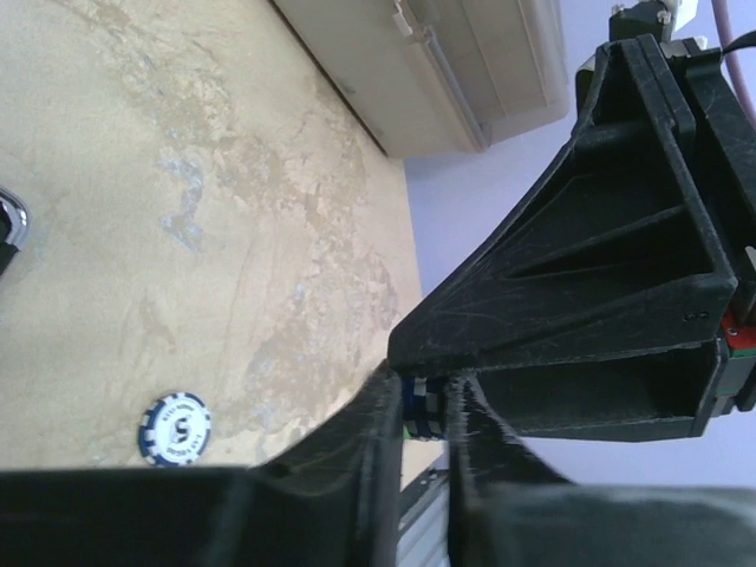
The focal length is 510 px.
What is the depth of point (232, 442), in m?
0.32
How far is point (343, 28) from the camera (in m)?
0.43
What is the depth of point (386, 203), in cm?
57.9
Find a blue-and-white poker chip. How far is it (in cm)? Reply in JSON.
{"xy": [173, 434], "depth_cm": 27.2}
